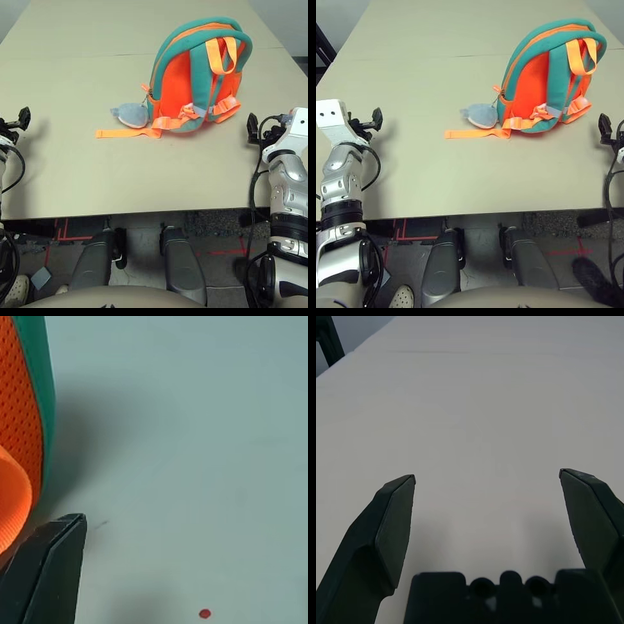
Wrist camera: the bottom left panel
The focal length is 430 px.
<question>distance camera point (x=220, y=364)
A rough figure will do.</question>
<answer>Around 341 mm.</answer>
<question>Which one is deeper in the image, point (x=198, y=424) or point (x=196, y=545)?</question>
<answer>Point (x=198, y=424).</answer>
<question>Compute the depth of point (x=186, y=583) in camera coordinates. A rough figure will do.</question>
<answer>Around 168 mm.</answer>
<question>Along the optical axis, what's the offset from point (x=270, y=564) to point (x=293, y=386)? A rough figure will do.</question>
<answer>Around 132 mm.</answer>
<question>What's the distance to point (x=42, y=367) from the camera position? A rough figure will do.</question>
<answer>Around 186 mm.</answer>
